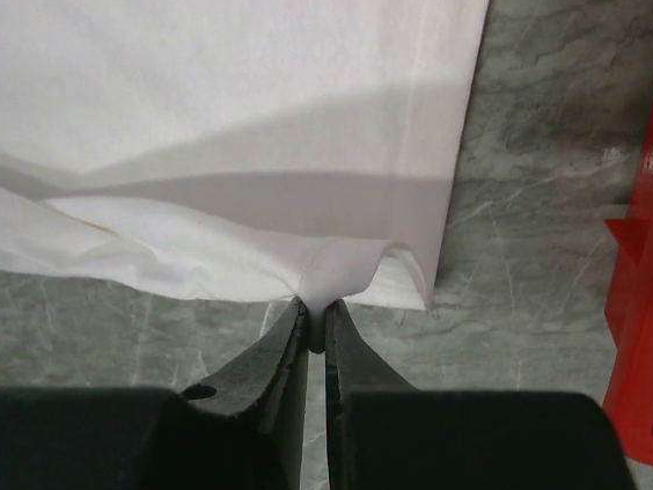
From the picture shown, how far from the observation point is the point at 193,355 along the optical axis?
0.314 metres

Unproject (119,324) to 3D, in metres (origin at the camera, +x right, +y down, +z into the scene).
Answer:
(-0.143, 0.056, 0.316)

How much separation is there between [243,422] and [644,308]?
14.4 cm

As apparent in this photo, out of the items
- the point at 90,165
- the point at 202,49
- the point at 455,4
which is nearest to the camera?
the point at 455,4

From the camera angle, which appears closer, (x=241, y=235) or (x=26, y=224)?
(x=241, y=235)

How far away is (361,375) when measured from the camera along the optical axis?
82mm

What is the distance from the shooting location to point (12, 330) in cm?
34.8

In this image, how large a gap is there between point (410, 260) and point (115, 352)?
24.0 cm

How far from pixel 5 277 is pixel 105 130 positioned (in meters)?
0.156

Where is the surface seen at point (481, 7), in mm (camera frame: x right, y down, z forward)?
(61, -94, 179)

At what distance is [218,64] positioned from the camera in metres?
0.213

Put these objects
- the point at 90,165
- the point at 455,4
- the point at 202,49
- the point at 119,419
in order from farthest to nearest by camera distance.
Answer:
the point at 90,165 > the point at 202,49 > the point at 455,4 > the point at 119,419

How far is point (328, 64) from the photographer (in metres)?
0.203

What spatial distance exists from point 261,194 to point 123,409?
212mm

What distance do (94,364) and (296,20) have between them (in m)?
0.290

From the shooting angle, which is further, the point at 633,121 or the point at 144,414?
the point at 633,121

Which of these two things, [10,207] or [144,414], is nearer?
[144,414]

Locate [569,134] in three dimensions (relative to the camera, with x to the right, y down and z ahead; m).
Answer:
(0.105, -0.048, 0.194)

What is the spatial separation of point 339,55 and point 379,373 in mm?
158

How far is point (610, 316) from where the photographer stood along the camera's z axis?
21.3 cm

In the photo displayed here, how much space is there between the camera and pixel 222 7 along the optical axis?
0.660 feet

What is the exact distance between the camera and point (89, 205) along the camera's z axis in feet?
0.805

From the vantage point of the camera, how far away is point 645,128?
0.186 metres
